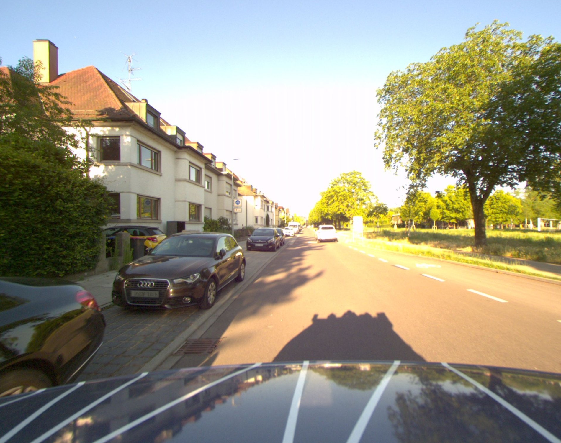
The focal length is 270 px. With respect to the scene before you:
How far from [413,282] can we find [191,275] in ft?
19.5

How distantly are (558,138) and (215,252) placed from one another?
53.6 feet

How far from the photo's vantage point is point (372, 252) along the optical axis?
1558 cm

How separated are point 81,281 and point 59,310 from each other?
6737 mm

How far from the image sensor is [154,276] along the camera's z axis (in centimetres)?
492

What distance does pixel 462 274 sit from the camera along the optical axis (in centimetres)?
806

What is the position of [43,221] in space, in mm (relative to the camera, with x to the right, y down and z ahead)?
(-5255, 2, 6637)

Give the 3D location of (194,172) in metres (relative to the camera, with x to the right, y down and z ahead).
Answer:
(-6.91, -4.06, 23.15)

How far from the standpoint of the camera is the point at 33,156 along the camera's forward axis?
7774mm

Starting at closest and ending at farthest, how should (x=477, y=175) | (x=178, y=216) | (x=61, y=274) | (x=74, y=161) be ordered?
(x=61, y=274) < (x=74, y=161) < (x=477, y=175) < (x=178, y=216)

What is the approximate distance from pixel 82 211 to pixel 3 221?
187cm

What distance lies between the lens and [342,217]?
6141 cm

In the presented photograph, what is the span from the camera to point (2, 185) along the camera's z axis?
5817 mm

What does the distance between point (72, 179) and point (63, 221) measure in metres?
1.34

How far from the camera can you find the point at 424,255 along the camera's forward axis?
37.8 feet

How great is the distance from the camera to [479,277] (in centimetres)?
763

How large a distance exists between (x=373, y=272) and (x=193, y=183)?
15.8m

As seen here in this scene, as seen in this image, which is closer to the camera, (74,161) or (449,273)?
(449,273)

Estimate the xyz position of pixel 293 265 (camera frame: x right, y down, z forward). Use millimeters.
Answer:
(627, 1867, 11441)

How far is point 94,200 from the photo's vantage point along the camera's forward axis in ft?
26.8

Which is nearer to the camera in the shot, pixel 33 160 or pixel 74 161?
pixel 33 160

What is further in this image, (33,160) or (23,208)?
(33,160)

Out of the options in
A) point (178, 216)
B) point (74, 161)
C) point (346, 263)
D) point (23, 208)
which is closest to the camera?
point (23, 208)
